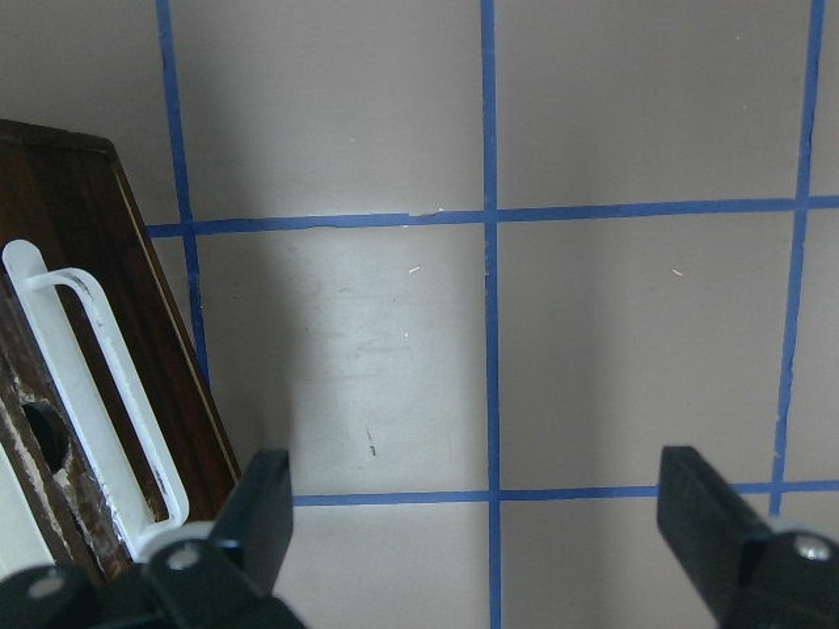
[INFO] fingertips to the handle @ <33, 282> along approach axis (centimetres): 16.4
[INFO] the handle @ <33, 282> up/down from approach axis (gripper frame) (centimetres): up 2.0
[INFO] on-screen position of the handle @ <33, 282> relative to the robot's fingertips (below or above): above
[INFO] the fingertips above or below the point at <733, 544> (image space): above
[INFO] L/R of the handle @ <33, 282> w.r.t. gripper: left
